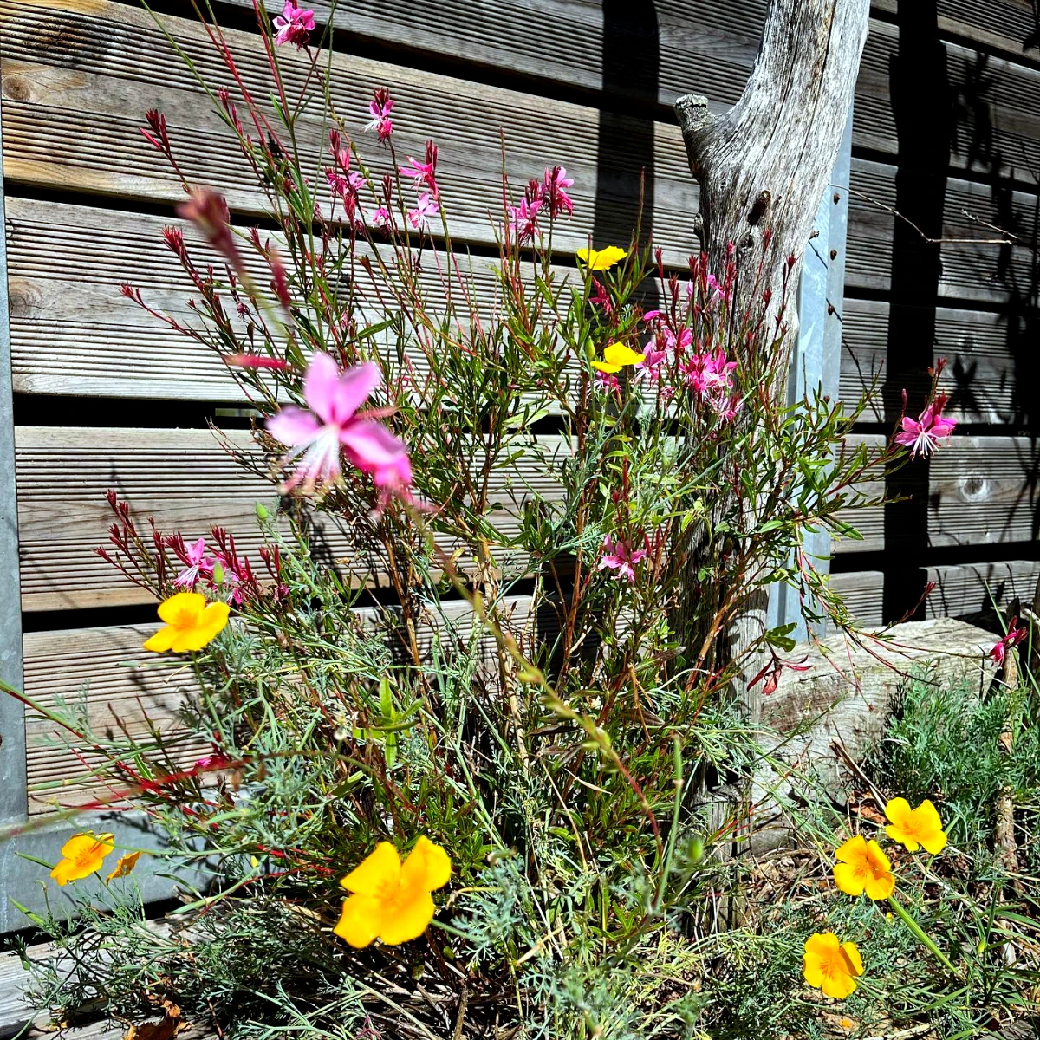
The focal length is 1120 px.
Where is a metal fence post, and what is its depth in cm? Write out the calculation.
Pixel: (818, 345)
Edges: (794, 636), (852, 113)
Apparent size = sqrt((852 - 794)^2 + (636 - 113)^2) = 526 px
Real size: about 53.3 cm
Distance = focal length * real size / apparent size = 1120 * 53.3 / 526 = 113.5 cm
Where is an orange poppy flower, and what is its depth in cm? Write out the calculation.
Pixel: (392, 894)
Edges: (341, 938), (442, 848)
Apparent size = sqrt((442 - 341)^2 + (938 - 848)^2) = 135 px
Real size: about 6.4 cm
Distance = focal length * real size / apparent size = 1120 * 6.4 / 135 = 53.1 cm
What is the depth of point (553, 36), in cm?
100.3
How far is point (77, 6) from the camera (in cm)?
80.6
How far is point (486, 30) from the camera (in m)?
0.968
